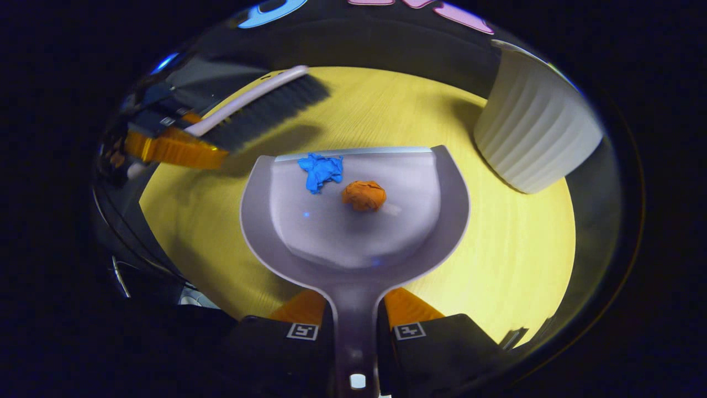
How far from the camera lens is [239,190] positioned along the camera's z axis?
0.192 m

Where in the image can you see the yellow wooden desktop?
(513, 260)

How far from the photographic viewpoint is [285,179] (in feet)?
0.571

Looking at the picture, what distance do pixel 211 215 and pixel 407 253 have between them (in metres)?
0.238

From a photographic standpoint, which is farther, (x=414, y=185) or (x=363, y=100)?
(x=363, y=100)

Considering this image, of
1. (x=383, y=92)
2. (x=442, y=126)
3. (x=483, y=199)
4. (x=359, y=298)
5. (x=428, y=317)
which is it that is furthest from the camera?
(x=383, y=92)

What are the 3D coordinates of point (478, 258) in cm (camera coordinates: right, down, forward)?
(12.6, 6.4, 13.9)

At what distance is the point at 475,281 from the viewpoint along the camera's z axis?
0.422 ft

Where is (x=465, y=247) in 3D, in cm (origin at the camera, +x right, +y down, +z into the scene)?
(11.0, 4.9, 14.6)

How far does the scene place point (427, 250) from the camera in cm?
12.4

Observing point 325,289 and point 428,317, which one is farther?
point 325,289

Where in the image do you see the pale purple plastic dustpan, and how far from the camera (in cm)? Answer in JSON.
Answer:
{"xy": [354, 242], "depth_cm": 14.4}

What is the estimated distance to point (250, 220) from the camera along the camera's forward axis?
12.8cm

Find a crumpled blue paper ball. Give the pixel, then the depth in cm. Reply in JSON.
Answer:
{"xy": [320, 171], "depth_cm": 16.4}

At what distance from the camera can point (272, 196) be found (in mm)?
167

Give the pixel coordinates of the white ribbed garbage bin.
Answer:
[533,133]

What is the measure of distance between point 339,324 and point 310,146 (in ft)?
0.717

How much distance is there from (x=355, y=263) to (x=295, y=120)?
10.09 inches

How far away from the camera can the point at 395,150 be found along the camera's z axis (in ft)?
0.535

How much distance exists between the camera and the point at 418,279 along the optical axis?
137mm

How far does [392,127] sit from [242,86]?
587mm

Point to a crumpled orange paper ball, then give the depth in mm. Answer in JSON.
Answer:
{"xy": [364, 195], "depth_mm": 148}
